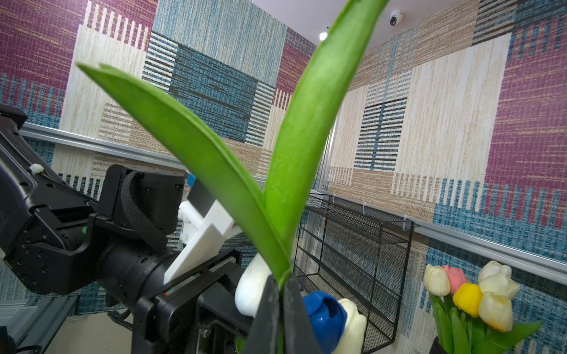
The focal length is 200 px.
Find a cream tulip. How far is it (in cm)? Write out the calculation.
Location: (436, 279)
Opposite edges: (434, 294), (440, 266)
Size in the image = √((440 − 434)² + (294 − 266)²) = 29 px
Real size ≈ 4.5 cm
Distance from the camera = focal length × real size / size in the image = 200 × 4.5 / 29 = 31.0 cm
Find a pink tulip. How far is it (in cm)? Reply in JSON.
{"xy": [457, 279], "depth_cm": 33.0}
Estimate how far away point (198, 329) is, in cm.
14.1
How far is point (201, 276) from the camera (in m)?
0.161
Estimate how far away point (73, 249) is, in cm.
18.9
